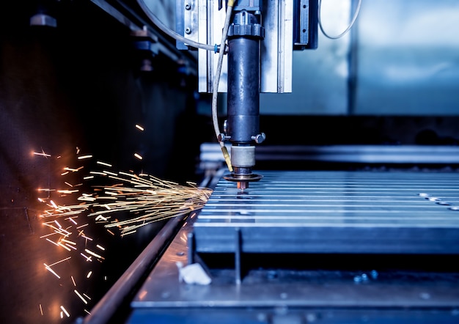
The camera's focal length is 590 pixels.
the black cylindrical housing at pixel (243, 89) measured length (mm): 180
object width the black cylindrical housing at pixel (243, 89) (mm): 52
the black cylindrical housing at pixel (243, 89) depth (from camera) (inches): 39
